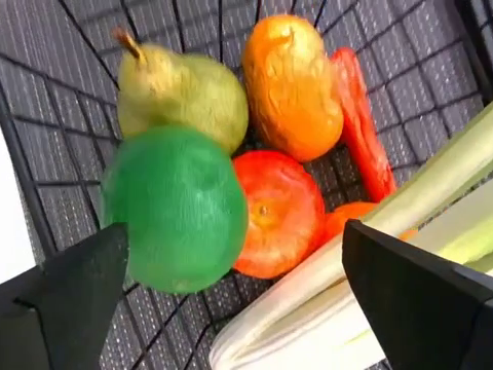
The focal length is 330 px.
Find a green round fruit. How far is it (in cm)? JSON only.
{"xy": [177, 207], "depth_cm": 12.3}
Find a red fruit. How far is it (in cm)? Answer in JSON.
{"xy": [279, 210], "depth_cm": 17.5}
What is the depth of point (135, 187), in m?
0.127
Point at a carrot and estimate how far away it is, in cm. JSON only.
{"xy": [362, 123], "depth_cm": 21.6}
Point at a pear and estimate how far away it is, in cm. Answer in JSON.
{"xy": [183, 86], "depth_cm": 16.6}
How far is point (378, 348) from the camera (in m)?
0.143
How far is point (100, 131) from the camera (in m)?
0.254
